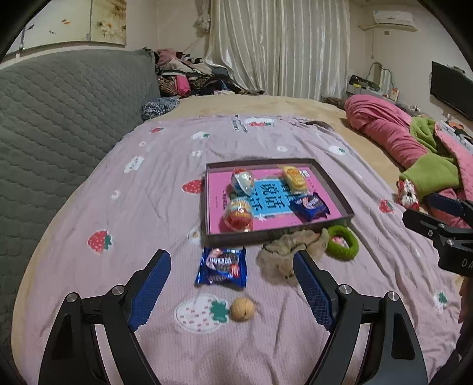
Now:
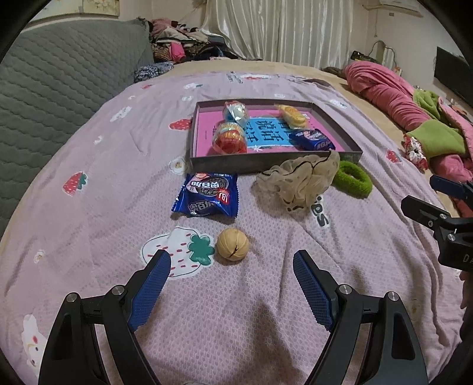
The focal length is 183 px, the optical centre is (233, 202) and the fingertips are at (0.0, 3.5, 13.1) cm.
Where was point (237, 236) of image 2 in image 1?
[246, 305]
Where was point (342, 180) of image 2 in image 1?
[332, 248]
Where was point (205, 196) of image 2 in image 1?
[221, 272]
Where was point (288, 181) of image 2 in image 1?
[286, 261]
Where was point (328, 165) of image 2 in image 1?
[319, 244]
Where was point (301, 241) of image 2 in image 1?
[294, 303]
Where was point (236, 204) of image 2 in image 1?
[245, 277]
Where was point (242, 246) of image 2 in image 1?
[250, 311]
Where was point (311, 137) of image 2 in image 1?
[309, 205]
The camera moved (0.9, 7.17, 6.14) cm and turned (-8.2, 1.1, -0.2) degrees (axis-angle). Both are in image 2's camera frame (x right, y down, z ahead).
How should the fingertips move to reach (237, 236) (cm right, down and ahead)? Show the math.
Match in image 1: (246, 305)
Lens distortion: too large to triangulate
Depth: about 17.2 cm
Right of the camera = (x - centre x) * depth / focal length = (237 - 233) * 17.2 / 183 = 0.4 cm
Down from the camera = (y - centre y) * depth / focal length = (236 - 202) * 17.2 / 183 = 3.2 cm
From the fingertips = (right, down, depth) - fingertips = (0.4, 3.2, 17.2) - (0.0, 3.5, 13.1) = (0.4, -0.3, 4.1) cm
Between the fingers? no
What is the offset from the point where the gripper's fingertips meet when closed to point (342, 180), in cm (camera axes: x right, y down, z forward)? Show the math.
Match in image 1: (332, 248)
Lens distortion: too large to triangulate
Depth: about 23.2 cm
Right of the camera: about 15.9 cm
Down from the camera: about -3.3 cm
From the fingertips = (right, down, depth) - fingertips = (15.9, -3.3, 23.2) - (0.0, 3.5, 13.1) = (15.9, -6.8, 10.1) cm
Between the fingers? no
